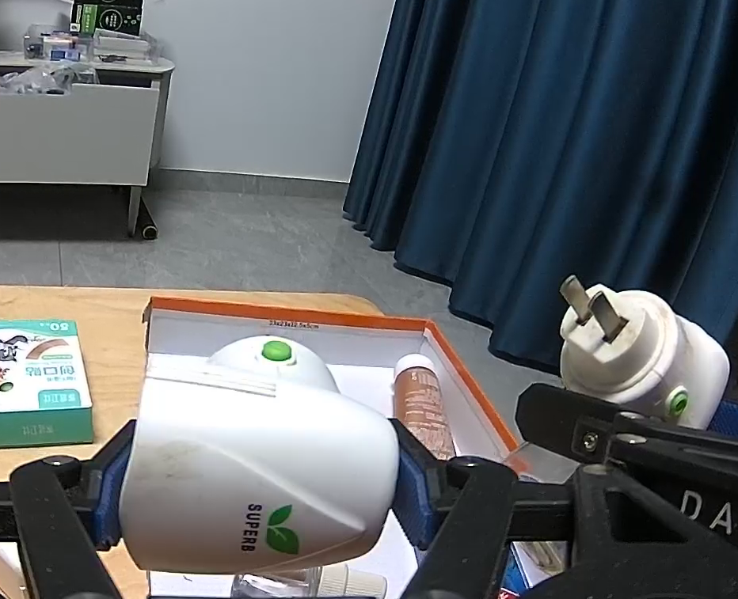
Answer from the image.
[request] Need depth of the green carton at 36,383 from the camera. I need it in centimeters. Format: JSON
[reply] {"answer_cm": 32.2}
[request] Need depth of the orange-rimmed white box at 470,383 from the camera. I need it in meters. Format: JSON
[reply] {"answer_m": 0.443}
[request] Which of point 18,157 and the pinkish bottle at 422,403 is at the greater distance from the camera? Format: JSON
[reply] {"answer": "point 18,157"}
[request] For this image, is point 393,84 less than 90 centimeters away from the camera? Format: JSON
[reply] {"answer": false}
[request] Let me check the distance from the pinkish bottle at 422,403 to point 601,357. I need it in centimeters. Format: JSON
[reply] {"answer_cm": 27.0}
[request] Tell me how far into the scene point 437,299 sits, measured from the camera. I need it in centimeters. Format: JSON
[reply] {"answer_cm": 164.0}
